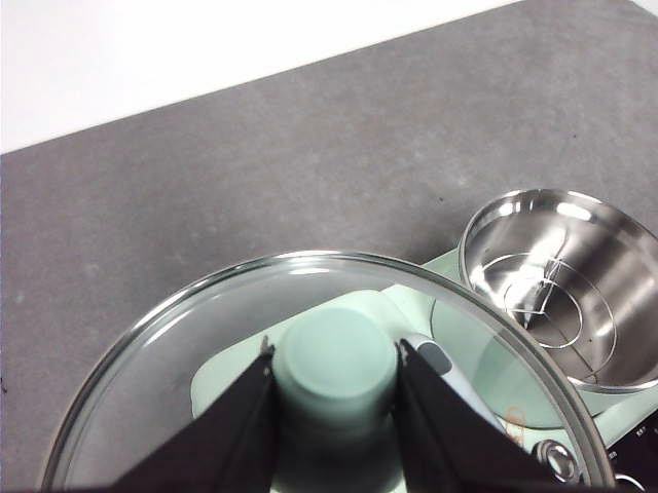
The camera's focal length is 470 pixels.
Need the camera-distance difference: point (x=590, y=294) minus point (x=393, y=374). (Unit: inches)
=> by 10.8 inches
Need the camera-distance difference: point (x=112, y=109) minus point (x=504, y=264). (Unit: inches)
=> by 7.1 inches
Need the camera-distance difference: point (x=106, y=303) minus point (x=172, y=348). (Unit: inches)
=> by 10.4 inches
Please report the distance between the lens and point (x=550, y=291). (Unit: inches)
=> Maybe 15.1 inches.
I'd like to know the distance between point (x=504, y=264) and point (x=550, y=291). (Unit: inches)
=> Roughly 1.8 inches.
how far point (x=106, y=303) from point (x=393, y=374)
(Unit: inches)
=> Looks like 15.7 inches.
